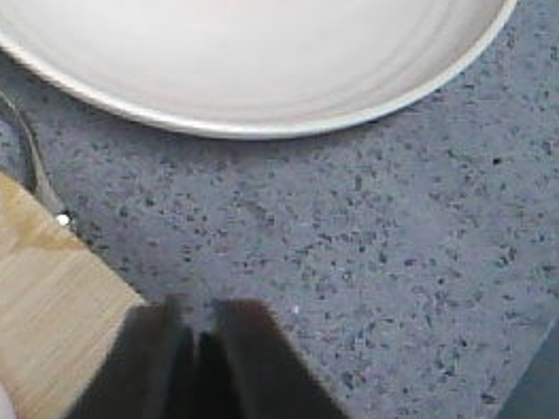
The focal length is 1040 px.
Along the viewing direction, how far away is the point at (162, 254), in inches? Looks like 11.3in.
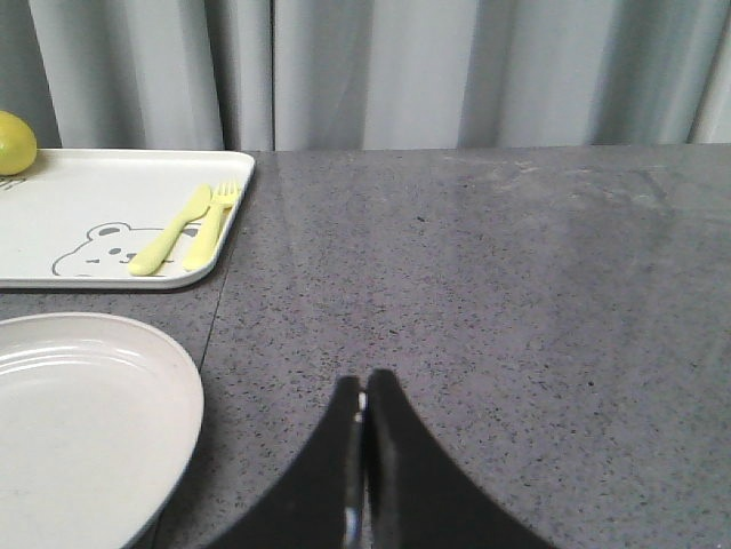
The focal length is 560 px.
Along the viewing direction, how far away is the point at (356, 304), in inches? Looks like 16.2in.
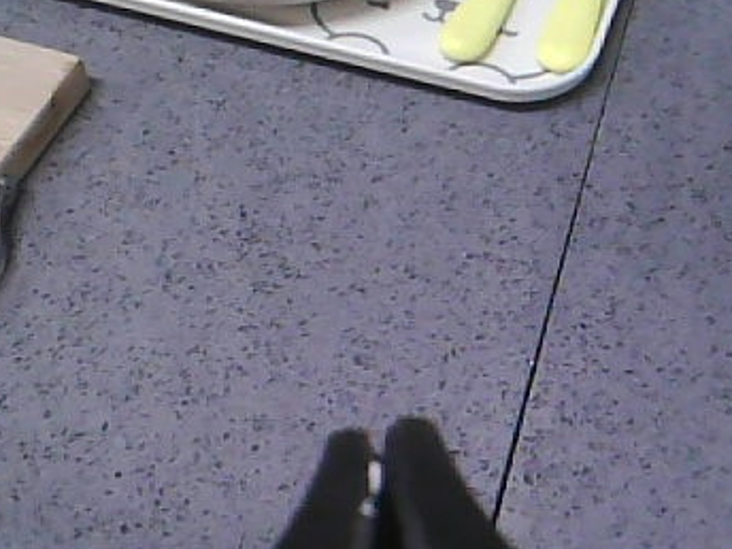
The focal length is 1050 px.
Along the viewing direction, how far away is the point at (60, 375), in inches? Looks like 14.0in.
